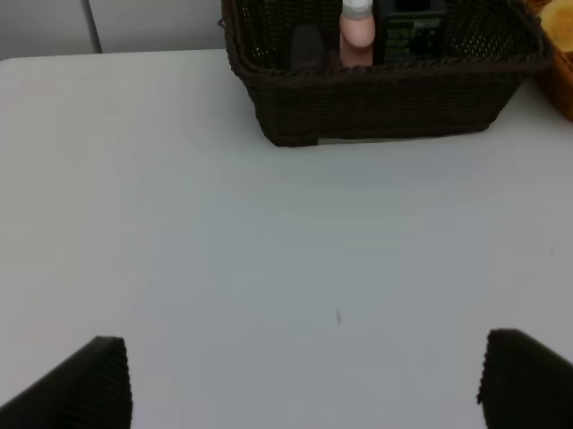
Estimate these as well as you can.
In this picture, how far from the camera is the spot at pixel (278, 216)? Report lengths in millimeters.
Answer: 492 millimeters
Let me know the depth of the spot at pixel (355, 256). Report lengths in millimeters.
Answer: 466 millimeters
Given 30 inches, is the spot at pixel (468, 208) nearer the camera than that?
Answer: Yes
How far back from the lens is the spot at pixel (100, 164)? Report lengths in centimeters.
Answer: 52.9 centimeters
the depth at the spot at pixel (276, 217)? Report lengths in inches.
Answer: 19.4 inches
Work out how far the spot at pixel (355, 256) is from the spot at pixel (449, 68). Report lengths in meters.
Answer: 0.181 meters
